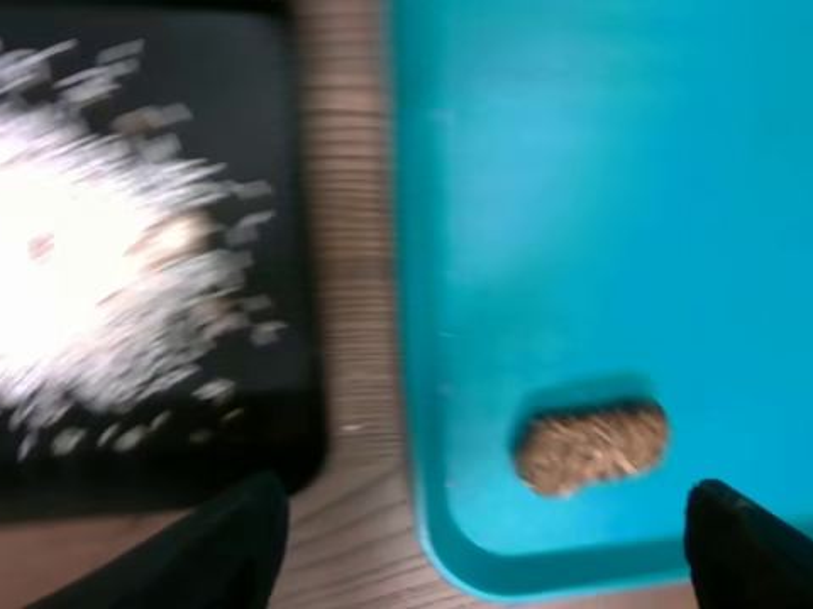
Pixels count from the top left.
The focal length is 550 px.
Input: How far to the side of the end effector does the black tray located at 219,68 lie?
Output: left by 0.100 m
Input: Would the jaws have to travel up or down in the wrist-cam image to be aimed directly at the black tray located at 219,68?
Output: up
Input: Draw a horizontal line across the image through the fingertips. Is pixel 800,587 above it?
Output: no
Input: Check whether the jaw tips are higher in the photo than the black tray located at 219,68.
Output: no
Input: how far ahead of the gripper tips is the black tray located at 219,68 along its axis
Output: 0.149 m
